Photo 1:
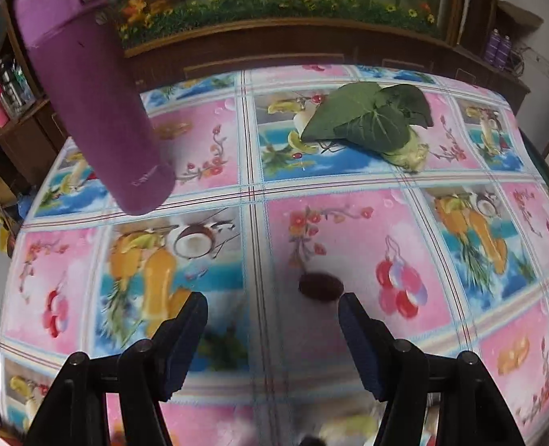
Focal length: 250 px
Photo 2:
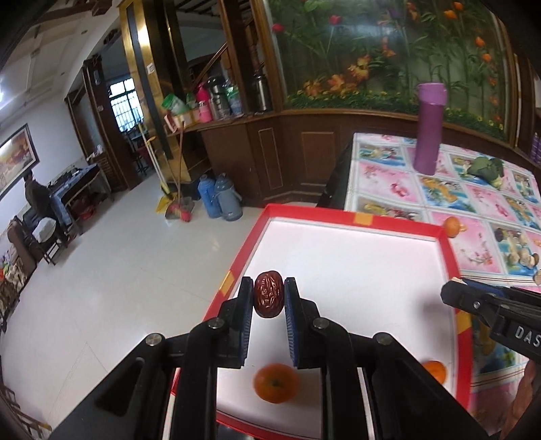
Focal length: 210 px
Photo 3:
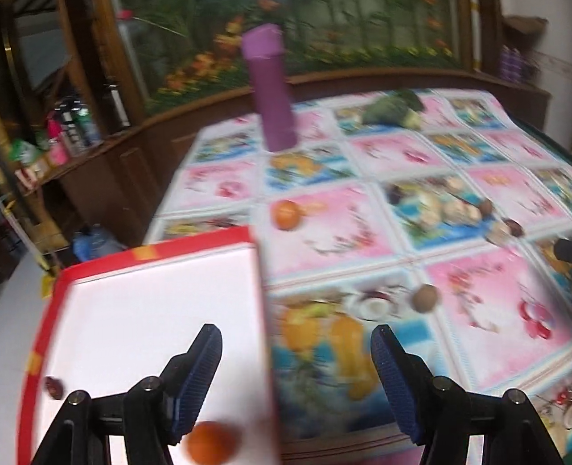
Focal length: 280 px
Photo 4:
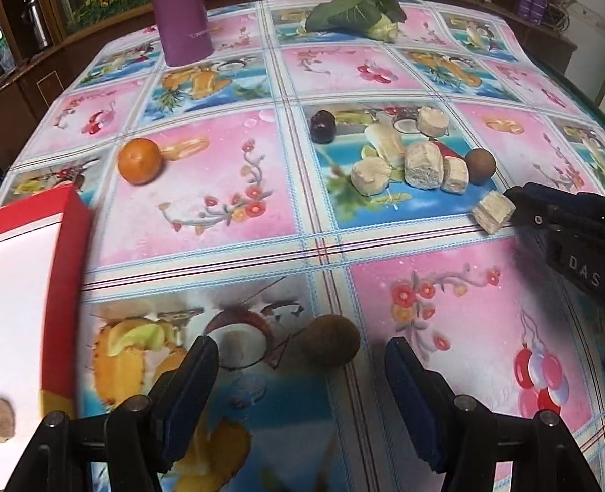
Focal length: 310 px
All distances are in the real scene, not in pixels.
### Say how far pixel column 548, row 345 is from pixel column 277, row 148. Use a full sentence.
The actual distance between pixel column 548, row 345 and pixel column 277, row 148 is close to 20.8 cm.

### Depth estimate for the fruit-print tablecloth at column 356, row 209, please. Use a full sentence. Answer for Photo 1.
The camera is separated from the fruit-print tablecloth at column 356, row 209 by 19.4 cm.

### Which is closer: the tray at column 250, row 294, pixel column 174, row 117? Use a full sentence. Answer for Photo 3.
The tray at column 250, row 294 and pixel column 174, row 117 differ in depth, and the closer of them is the tray at column 250, row 294.

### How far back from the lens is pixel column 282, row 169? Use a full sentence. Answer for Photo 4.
Seen from the camera, pixel column 282, row 169 lies at a depth of 19.4 cm.

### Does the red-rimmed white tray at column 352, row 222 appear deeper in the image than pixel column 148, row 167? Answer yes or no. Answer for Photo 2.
No.

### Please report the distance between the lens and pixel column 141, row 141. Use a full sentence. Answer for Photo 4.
Pixel column 141, row 141 has a depth from the camera of 18.1 cm.

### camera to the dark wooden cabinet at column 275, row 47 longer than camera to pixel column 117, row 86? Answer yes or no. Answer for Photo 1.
Yes.

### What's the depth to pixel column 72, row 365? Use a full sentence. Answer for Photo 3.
From where the picture was taken, pixel column 72, row 365 is about 19.1 cm away.

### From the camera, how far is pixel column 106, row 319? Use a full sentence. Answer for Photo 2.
The distance between the lens and pixel column 106, row 319 is 107.6 cm.

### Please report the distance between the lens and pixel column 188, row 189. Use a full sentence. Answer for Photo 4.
Along the camera's viewing axis, pixel column 188, row 189 is 18.8 cm out.

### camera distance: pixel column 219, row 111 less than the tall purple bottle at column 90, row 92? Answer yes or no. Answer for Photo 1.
No.

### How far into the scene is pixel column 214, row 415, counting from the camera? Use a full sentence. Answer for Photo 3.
From where the picture was taken, pixel column 214, row 415 is about 15.8 cm away.

